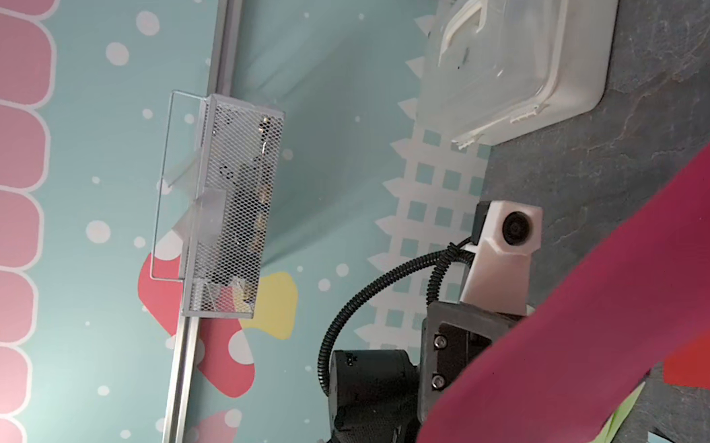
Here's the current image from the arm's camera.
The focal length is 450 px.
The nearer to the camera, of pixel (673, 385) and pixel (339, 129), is pixel (673, 385).
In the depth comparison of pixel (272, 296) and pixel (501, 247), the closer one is pixel (501, 247).
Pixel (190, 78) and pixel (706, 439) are 70.7 cm apart.
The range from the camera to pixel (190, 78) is 68.6 cm.
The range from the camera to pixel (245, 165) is 57.7 cm.
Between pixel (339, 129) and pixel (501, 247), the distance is 48.1 cm.
